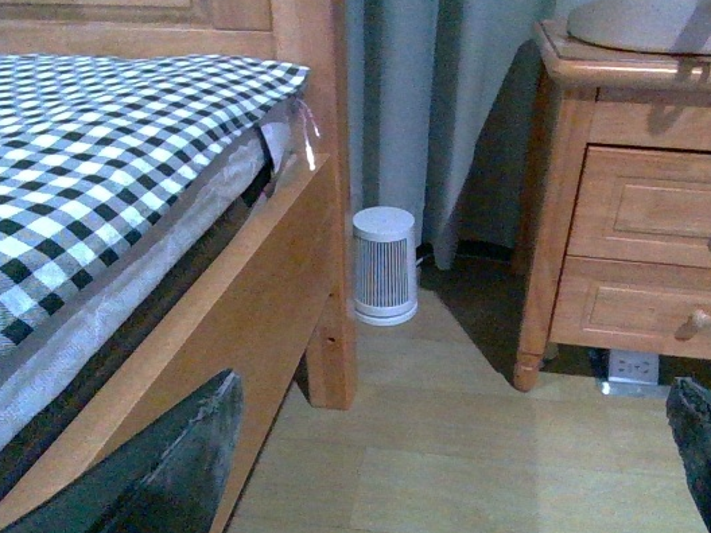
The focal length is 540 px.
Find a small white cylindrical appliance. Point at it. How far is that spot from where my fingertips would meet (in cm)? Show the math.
Where the fingertips would meet: at (452, 393), depth ≈ 10.2 cm
Small white cylindrical appliance: at (384, 264), depth ≈ 93.5 cm
Ahead = object depth − fingertip depth = 93.5 − 10.2 = 83.3 cm
Right of the fingertips ≈ -4.6 cm
Down from the fingertips ≈ -4.9 cm
Distance = √(ahead² + right² + down²) = √(83.3² + (-4.6)² + (-4.9)²) = 83.6 cm
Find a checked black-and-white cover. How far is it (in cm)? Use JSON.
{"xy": [96, 152], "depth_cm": 29.1}
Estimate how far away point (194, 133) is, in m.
0.351
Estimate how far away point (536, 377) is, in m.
0.845
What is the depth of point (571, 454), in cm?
74.8
